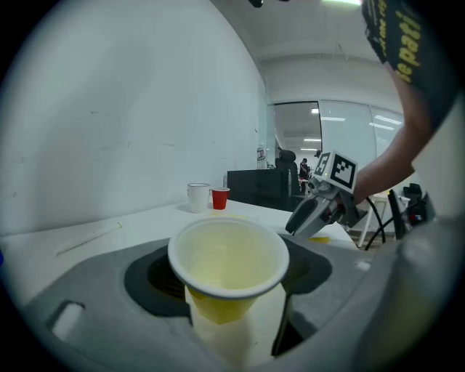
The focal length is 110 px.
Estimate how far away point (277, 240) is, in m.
0.070
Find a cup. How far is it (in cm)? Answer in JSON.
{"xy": [197, 192], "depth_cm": 33.6}
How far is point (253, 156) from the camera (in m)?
1.225
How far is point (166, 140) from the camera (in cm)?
37.0
